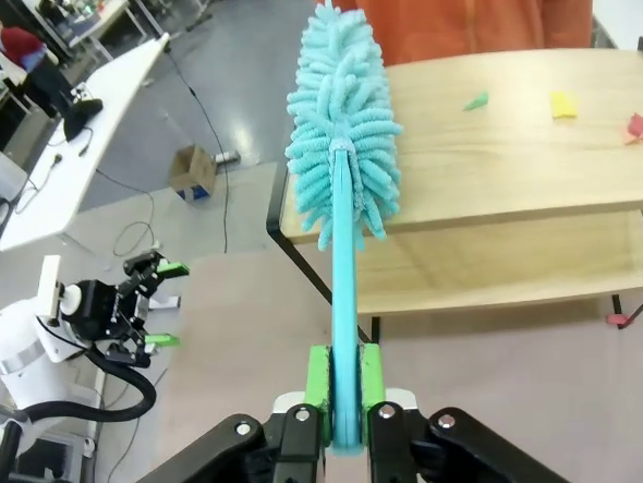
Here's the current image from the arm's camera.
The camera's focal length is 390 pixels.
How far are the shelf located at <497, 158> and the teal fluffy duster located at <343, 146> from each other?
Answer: 15.4 cm
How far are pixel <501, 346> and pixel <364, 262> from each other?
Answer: 24.9 cm
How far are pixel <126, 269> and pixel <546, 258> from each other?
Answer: 52.6 cm
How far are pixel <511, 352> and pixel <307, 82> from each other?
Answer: 48.3 cm
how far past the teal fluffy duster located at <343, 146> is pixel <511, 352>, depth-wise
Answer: 31.3 cm
